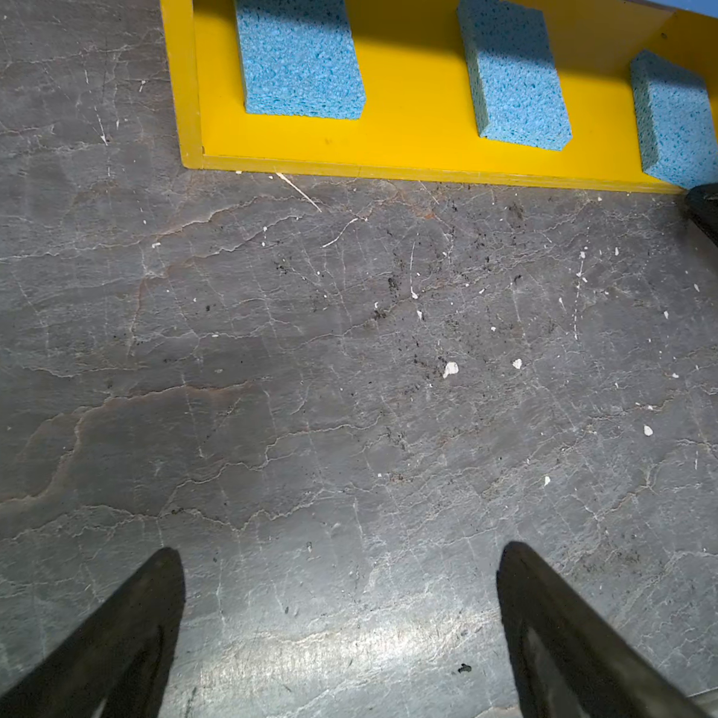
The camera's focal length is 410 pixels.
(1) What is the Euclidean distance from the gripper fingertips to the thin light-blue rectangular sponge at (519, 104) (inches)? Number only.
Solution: 12.9
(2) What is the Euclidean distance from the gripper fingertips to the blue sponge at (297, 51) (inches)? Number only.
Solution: 10.9
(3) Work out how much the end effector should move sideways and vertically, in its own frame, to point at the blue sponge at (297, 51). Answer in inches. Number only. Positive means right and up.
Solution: [-1.1, 5.0]
